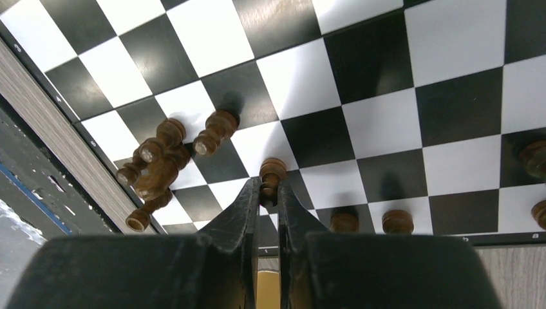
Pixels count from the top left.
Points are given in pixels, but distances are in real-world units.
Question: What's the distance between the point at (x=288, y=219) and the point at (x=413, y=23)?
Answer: 88 millimeters

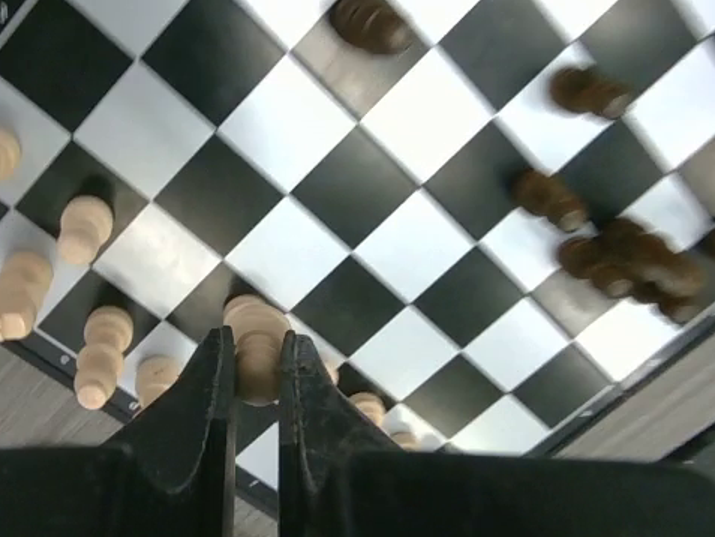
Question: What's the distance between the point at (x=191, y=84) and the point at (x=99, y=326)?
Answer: 86 millimeters

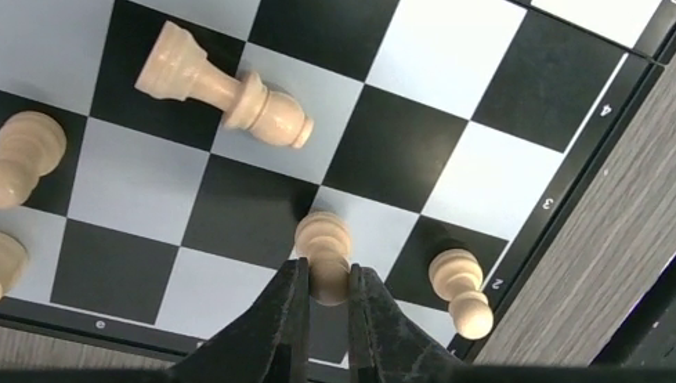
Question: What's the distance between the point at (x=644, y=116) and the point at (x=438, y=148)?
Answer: 73 millimeters

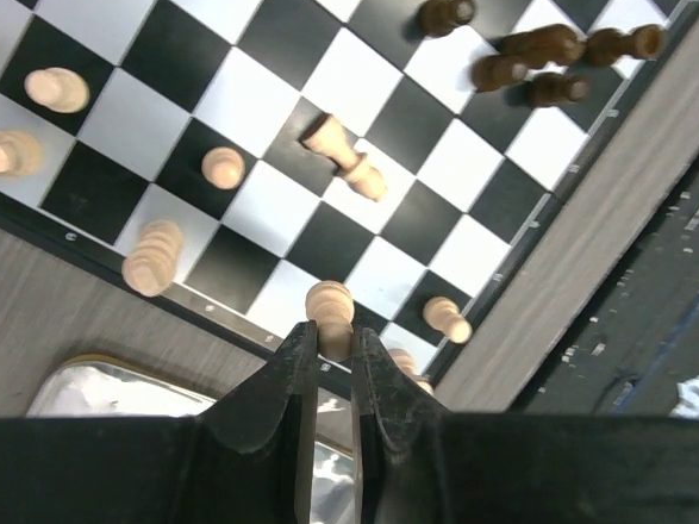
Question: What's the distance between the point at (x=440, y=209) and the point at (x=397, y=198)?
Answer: 22 millimeters

